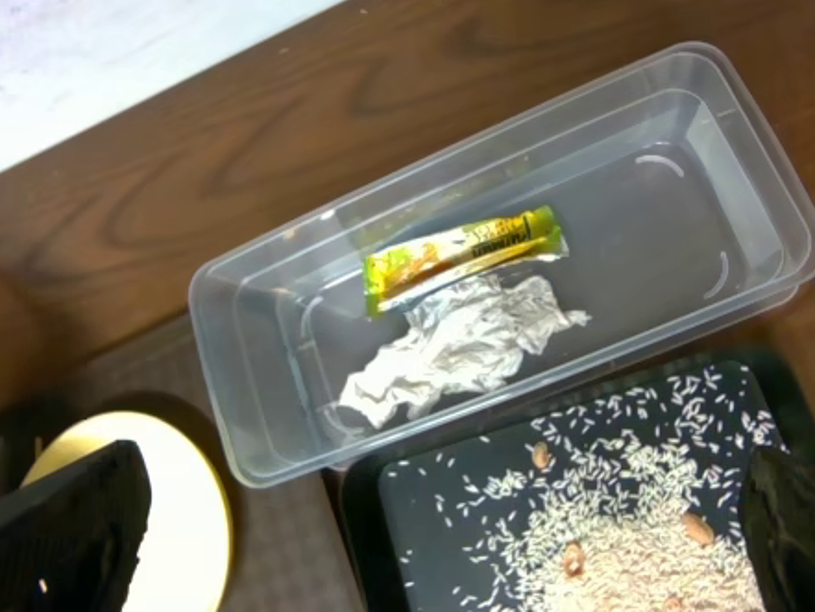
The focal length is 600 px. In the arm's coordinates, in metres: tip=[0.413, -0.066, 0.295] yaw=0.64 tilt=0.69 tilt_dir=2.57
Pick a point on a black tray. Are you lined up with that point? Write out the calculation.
Black tray: at (777, 396)
Going straight down, the gripper lands at: (570, 429)
Offset right in the image ≈ 0.120 m
Offset up in the image ≈ 0.020 m
Image right, in the arm's axes = (cos(yaw), sin(yaw)) = (cos(0.64), sin(0.64)) = (0.802, 0.597)
Image up, in the arm's axes = (-sin(yaw), cos(yaw)) = (-0.597, 0.802)
Move = offset right × image right + offset up × image up = 0.120 × (0.802, 0.597) + 0.020 × (-0.597, 0.802) = (0.084, 0.088) m
Goal = tip + move = (0.413, -0.066) + (0.084, 0.088) = (0.497, 0.022) m
Distance to move = √(0.084² + 0.088²) = 0.122 m
Lined up (within 0.02 m)? 0.122 ≥ 0.02, so no
